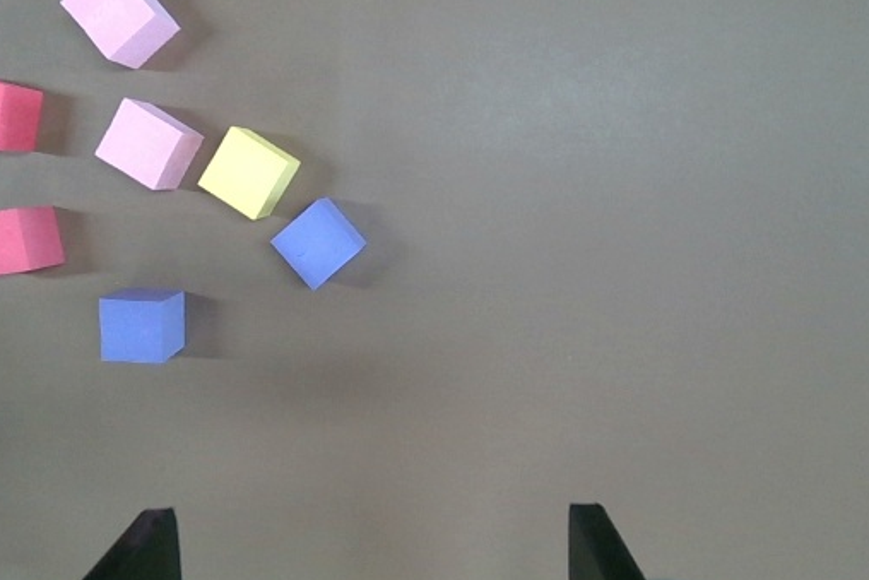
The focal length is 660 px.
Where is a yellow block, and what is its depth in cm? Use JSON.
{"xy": [248, 175], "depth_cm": 59.7}
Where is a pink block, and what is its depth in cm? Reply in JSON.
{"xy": [146, 144], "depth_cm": 59.6}
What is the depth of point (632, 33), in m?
0.625
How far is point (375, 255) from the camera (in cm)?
66.6
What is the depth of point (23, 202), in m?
0.666
